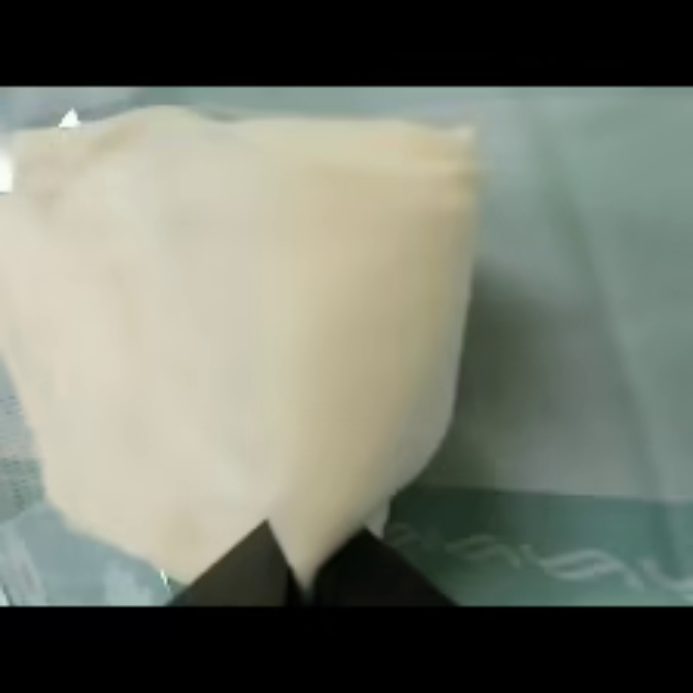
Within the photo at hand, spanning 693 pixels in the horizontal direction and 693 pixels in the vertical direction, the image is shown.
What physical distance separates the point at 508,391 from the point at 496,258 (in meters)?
0.035

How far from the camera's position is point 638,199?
5.45 inches

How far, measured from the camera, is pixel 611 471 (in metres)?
0.169

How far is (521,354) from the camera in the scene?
0.177 meters

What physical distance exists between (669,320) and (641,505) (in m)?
0.047

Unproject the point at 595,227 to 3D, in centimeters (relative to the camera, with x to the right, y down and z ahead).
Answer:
(6.2, -3.3, 14.8)

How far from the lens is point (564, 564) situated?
0.619 feet

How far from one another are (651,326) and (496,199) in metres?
0.046

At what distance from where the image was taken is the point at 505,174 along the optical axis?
0.535 feet

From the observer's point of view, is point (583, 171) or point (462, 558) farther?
point (462, 558)

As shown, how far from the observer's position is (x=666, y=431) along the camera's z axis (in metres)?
0.153

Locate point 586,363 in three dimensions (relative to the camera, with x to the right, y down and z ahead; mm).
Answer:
(66, -5, 163)

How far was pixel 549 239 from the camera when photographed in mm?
159

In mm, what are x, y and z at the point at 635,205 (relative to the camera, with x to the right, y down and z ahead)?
(66, -35, 139)

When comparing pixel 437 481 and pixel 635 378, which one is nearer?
pixel 635 378

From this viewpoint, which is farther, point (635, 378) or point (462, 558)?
point (462, 558)

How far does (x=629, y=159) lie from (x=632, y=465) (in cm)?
6.9

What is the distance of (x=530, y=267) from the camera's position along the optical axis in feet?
0.544

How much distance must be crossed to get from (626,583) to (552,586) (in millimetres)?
23

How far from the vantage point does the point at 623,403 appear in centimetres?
15.9
